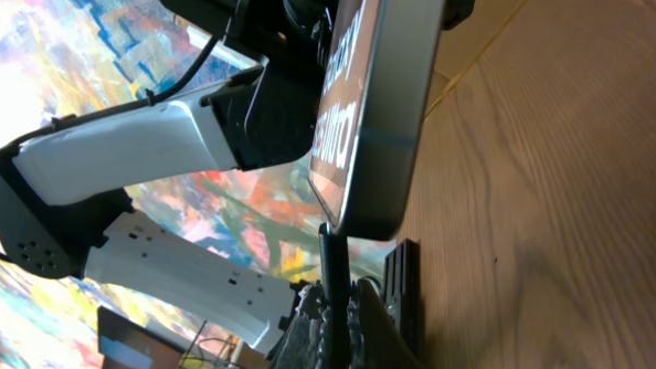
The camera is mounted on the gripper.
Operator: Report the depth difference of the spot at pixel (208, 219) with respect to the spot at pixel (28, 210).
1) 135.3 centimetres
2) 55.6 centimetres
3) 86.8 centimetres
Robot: 3
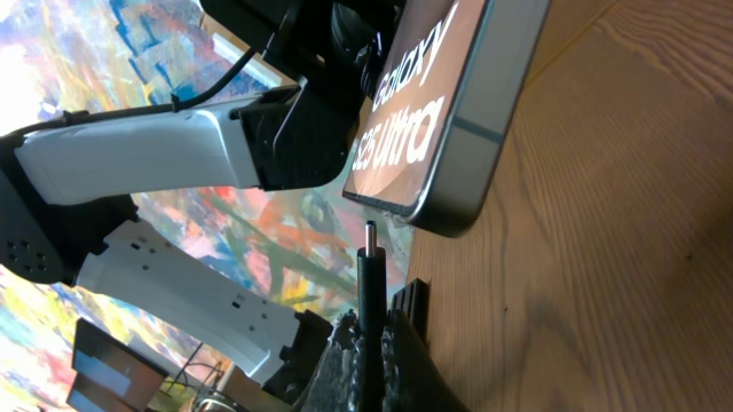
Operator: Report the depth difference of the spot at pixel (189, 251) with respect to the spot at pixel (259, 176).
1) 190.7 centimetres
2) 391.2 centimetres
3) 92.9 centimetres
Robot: 3
